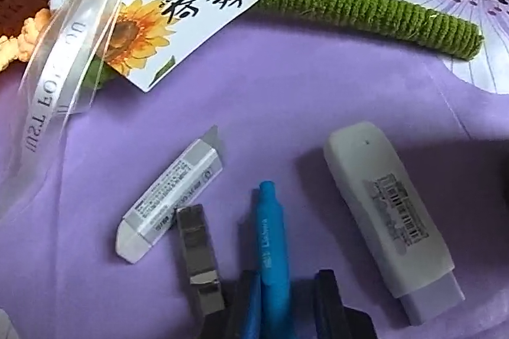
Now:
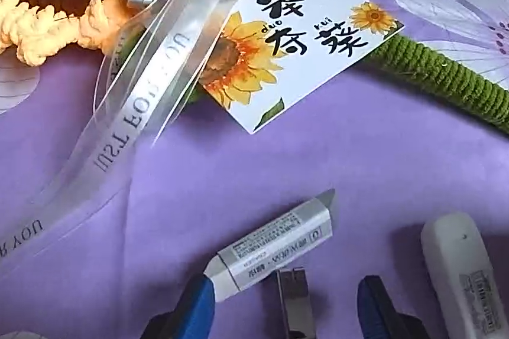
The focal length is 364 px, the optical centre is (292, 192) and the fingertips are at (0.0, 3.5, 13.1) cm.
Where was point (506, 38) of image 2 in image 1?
out of view
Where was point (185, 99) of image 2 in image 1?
[95, 77]
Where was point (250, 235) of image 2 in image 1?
[149, 191]
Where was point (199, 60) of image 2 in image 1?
[97, 41]
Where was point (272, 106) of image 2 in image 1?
[164, 64]
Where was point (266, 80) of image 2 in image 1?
[161, 44]
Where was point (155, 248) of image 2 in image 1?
[83, 214]
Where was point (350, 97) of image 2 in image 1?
[255, 47]
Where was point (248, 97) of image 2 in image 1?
[144, 62]
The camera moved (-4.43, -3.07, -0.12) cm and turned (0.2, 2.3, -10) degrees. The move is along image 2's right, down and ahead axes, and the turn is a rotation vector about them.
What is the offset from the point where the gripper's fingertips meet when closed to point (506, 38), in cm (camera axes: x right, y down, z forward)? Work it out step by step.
Same point in image 1: out of view, so can't triangulate
Depth ≈ 23.2 cm
Right of the camera ≈ 16.9 cm
Down from the camera ≈ -12.2 cm
Offset = (right, down, depth) - fingertips = (16.9, -12.2, 23.2) - (0.0, 3.5, 13.1) = (16.9, -15.7, 10.1) cm
Between the fingers? no
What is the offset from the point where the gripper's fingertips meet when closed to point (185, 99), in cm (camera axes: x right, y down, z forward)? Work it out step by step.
Same point in image 1: (95, 77)
Lens distortion: too large to triangulate
Depth ≈ 15.2 cm
Right of the camera ≈ -4.7 cm
Down from the camera ≈ -4.1 cm
Offset = (right, down, depth) - fingertips = (-4.7, -4.1, 15.2) - (0.0, 3.5, 13.1) = (-4.7, -7.6, 2.1) cm
Between the fingers? no
